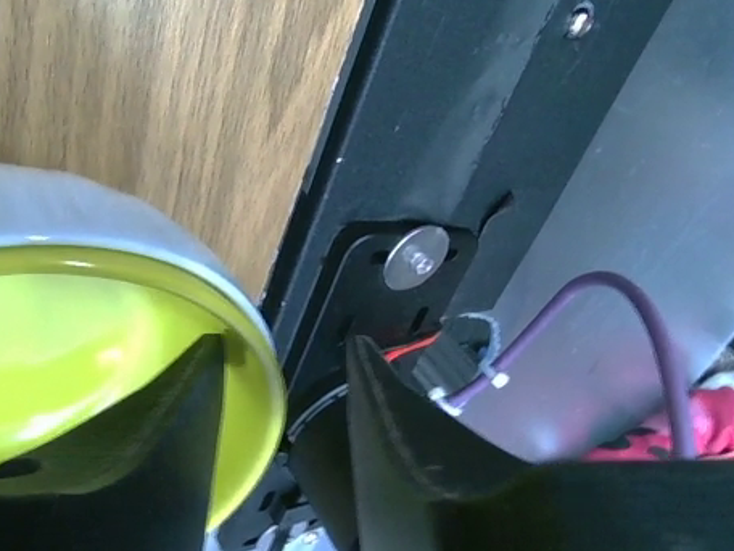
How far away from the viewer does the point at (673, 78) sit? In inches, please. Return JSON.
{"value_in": 11.0}
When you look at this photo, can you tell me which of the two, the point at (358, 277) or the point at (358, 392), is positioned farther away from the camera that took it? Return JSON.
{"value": "point at (358, 277)"}
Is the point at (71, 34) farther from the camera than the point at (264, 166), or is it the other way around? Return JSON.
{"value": "point at (264, 166)"}
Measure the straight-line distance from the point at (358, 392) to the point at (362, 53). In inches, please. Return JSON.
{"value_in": 4.3}
